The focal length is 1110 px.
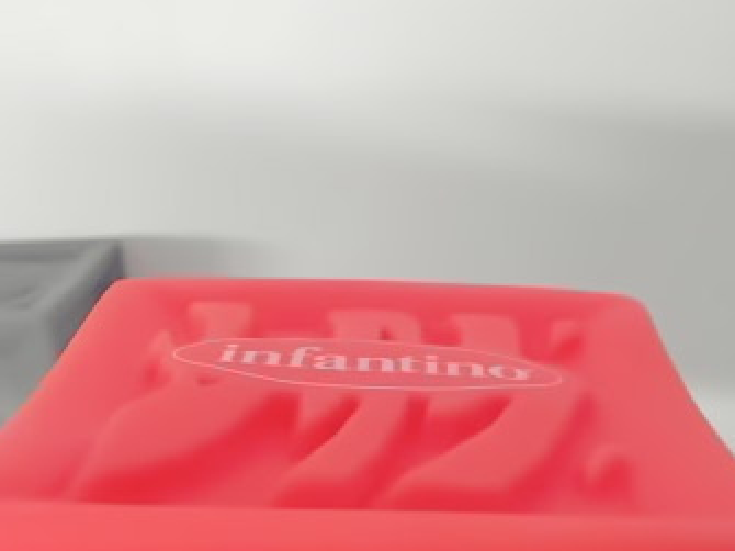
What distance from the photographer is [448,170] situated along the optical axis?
22.8cm

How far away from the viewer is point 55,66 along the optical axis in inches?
8.85

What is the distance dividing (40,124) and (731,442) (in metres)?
0.162

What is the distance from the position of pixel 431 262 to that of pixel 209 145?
0.052 metres

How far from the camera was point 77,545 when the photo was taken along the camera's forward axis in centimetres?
7.0

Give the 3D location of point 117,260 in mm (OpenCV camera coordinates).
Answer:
(-52, -3, 231)

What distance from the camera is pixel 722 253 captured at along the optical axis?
232 millimetres

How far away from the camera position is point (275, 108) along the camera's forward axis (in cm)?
22.6

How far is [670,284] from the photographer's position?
0.766ft

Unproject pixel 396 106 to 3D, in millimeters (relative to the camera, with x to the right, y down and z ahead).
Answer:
(6, -34, 225)

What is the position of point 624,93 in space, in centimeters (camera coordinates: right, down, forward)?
(5.2, -3.7, 22.4)

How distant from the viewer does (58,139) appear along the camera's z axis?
228mm

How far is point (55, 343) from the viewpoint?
18.8cm

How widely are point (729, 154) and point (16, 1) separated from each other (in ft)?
0.478

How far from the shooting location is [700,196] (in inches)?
9.01

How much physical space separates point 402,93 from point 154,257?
6.2 cm

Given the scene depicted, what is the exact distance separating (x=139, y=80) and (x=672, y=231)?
0.372ft

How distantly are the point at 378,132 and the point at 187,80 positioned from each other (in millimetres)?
40
